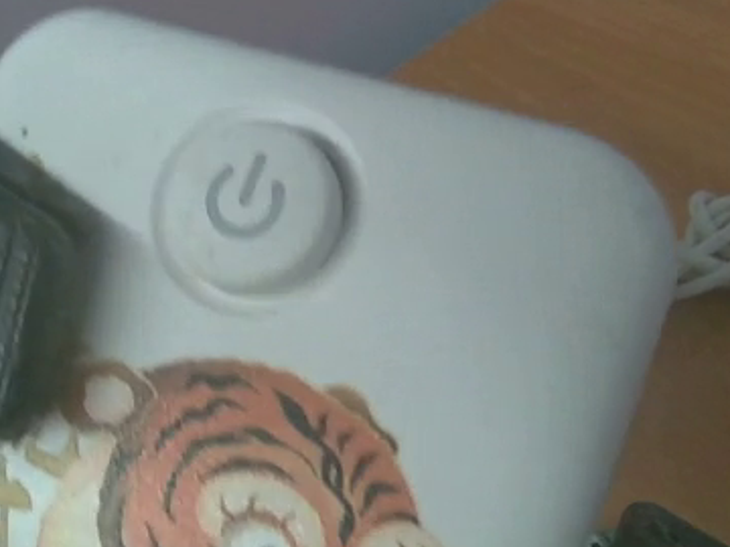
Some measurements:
How far from the camera would you say the surface at (647, 96) is (centimeters)?
54.1
How far from the camera would you say the surface at (163, 456) is (centimeters)?
5.3
How far from the camera would you say the surface at (157, 270) is (centimeters)?
5.5
How far from the camera would you say the surface at (112, 310) is (centimeters)?
5.5
How far from the camera would you say the surface at (497, 33) is (centimeters)?
62.3
